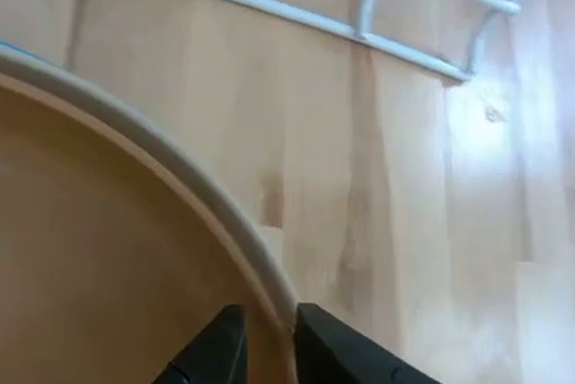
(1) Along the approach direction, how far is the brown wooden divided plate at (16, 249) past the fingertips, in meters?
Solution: 0.028 meters.
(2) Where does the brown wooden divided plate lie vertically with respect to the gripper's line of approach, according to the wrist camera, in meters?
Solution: Up 0.008 meters.
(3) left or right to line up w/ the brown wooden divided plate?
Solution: Left.
